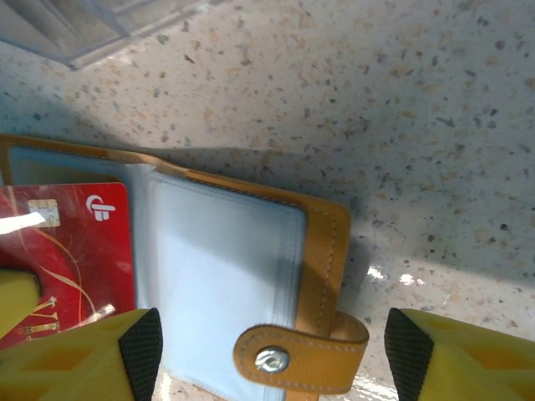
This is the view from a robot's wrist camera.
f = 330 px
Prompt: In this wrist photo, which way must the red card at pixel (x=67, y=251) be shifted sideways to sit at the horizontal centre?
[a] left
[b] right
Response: b

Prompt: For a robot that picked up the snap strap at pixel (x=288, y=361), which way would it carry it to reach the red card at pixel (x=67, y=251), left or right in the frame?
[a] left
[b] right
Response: a

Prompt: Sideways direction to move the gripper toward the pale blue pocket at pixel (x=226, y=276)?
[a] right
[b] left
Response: b

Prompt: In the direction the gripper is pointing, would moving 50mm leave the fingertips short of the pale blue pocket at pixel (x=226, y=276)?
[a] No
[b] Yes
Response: a

